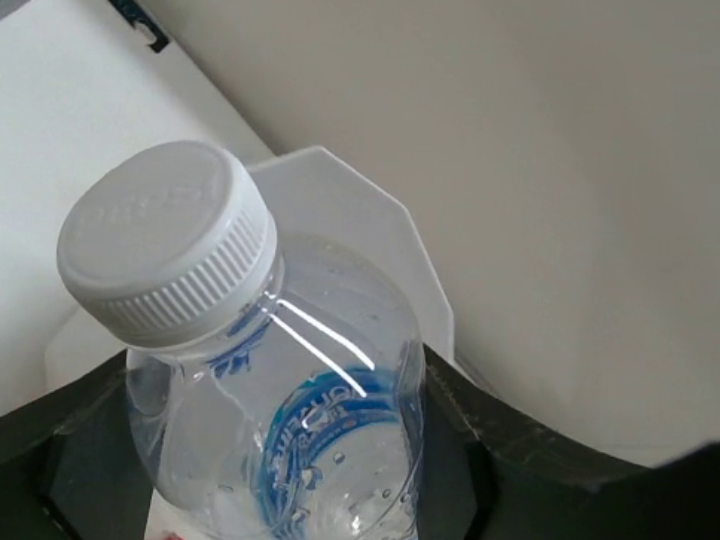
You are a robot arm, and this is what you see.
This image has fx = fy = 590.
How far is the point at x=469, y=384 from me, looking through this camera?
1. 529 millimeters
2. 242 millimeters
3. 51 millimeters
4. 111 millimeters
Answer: 4
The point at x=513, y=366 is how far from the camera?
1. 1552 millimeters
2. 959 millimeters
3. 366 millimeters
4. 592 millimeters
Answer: 2
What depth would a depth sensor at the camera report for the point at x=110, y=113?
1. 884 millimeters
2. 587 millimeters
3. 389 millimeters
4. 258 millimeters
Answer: 2
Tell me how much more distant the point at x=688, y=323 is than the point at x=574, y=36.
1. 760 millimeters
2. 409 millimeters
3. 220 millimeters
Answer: 3
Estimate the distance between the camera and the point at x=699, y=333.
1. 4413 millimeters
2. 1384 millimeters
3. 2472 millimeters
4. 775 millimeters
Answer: 4
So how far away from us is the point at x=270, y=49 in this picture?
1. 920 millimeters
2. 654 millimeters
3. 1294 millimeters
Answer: 2
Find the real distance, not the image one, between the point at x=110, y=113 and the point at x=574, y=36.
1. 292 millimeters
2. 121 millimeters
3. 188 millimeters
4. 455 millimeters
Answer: 4
